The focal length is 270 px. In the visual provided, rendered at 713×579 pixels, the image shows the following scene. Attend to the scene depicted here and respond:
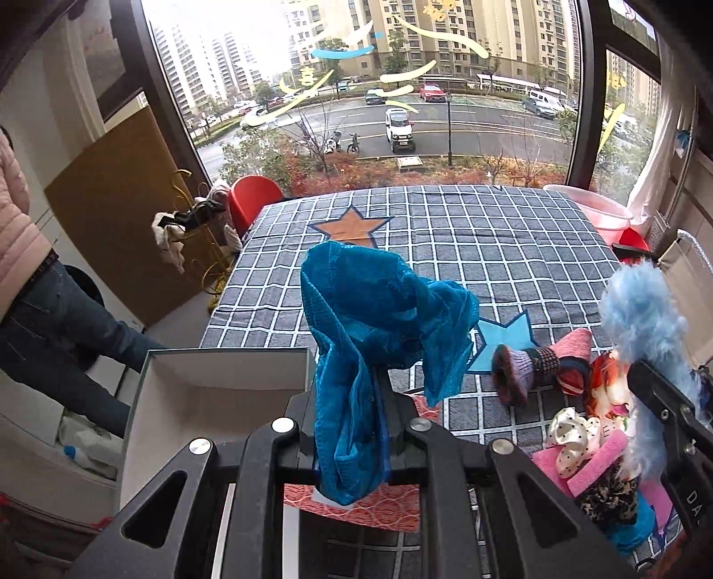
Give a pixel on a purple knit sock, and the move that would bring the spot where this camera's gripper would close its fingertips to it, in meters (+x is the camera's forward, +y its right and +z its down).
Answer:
(517, 369), offset (0.105, 0.170, 0.031)

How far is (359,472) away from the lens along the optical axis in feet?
0.23

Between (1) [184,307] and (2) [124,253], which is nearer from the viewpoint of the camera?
(2) [124,253]

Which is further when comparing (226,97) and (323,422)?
(226,97)

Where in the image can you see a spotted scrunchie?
[570,437]

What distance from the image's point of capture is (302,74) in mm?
700

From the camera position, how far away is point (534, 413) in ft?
0.79

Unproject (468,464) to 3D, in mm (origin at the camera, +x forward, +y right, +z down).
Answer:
(62, 33, 45)

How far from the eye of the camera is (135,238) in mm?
919

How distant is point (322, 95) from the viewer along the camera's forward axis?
0.77 meters

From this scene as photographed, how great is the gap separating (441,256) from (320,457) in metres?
0.40

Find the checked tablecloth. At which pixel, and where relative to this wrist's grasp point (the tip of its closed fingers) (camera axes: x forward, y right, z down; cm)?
[490, 240], offset (28.9, 24.3, -14.5)

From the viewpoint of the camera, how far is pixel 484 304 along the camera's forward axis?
1.133 ft

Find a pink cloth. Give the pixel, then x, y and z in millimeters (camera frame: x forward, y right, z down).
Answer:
(575, 348), at (223, 248, 48)

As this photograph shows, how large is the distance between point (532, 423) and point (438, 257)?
28.2 cm

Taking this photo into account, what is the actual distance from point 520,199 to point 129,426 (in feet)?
2.50

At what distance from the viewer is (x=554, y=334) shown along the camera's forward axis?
0.957 ft

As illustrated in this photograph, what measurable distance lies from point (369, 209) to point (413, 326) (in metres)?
0.47

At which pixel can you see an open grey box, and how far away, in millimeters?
(214,401), 312 millimeters

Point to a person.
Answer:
(26, 267)

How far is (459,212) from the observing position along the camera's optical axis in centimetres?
48.3

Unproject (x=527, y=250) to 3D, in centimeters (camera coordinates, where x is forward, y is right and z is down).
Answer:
(39.0, 30.3, -9.2)

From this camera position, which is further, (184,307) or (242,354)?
(184,307)
